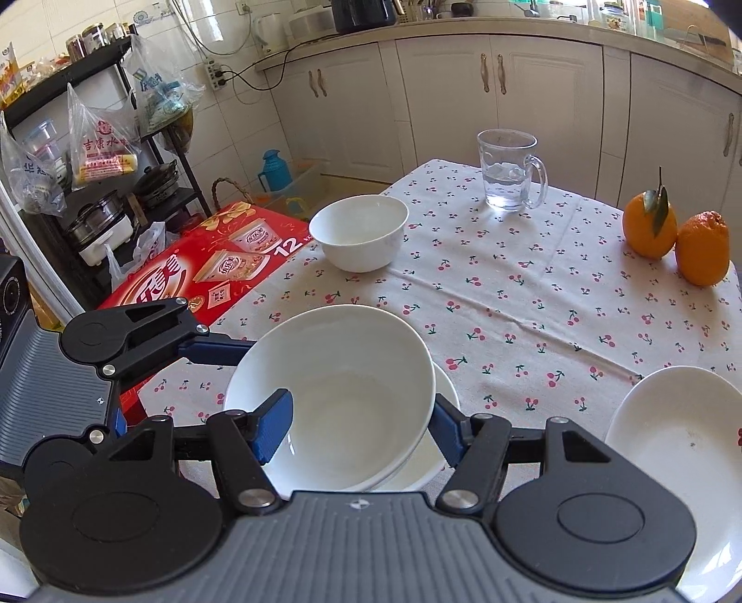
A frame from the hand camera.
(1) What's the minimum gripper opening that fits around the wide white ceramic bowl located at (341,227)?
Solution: around 10.1 cm
